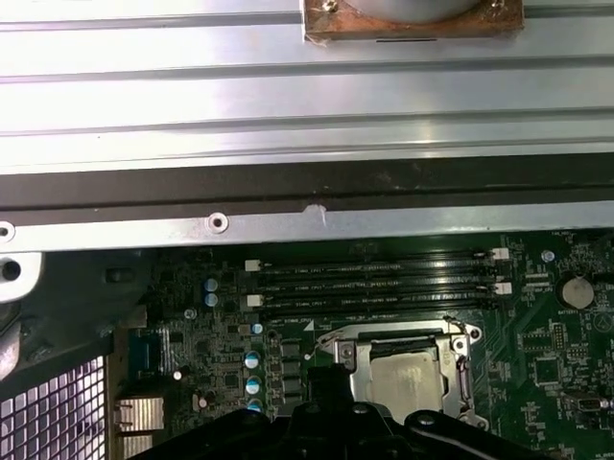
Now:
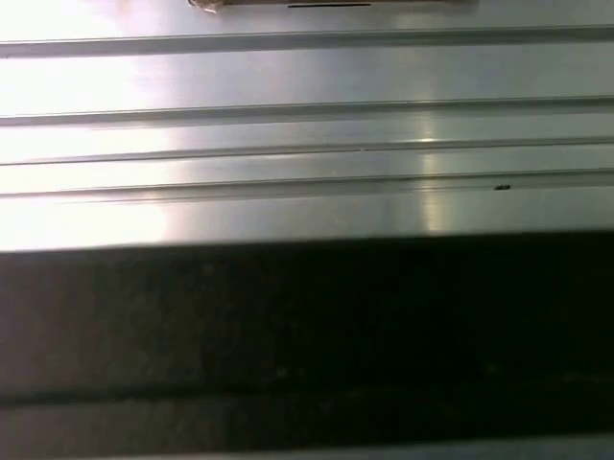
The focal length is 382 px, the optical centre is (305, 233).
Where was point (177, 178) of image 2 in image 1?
hidden
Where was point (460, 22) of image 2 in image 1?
[498, 53]
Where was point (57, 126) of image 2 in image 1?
[204, 130]
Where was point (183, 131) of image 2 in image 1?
[298, 133]
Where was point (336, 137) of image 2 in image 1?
[409, 137]
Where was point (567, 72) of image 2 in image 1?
[576, 88]
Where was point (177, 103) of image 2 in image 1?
[294, 112]
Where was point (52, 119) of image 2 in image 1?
[201, 124]
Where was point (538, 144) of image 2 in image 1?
[555, 141]
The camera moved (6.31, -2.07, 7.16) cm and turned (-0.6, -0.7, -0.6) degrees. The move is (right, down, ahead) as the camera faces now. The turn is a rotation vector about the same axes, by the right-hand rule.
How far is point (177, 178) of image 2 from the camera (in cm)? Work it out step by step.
In image 1: hidden, so can't triangulate
Estimated depth: about 20.2 cm
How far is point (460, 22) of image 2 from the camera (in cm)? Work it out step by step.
In image 1: (498, 53)
Lens distortion: small
Without the rotation = (498, 53) rotated by (0.6, 0.7, 0.6) degrees = (507, 49)
Disparity in x = 507 - 460 = 47 px
Pixels from centre = 507 - 305 = 202 px
Depth = (focal length * move right - pixels from centre * move ahead) / disparity = (382 * 6.31 - 202 * 7.16) / 47 = (2410.42 - 1446.32) / 47 = 964.1 / 47 = 20.5 cm
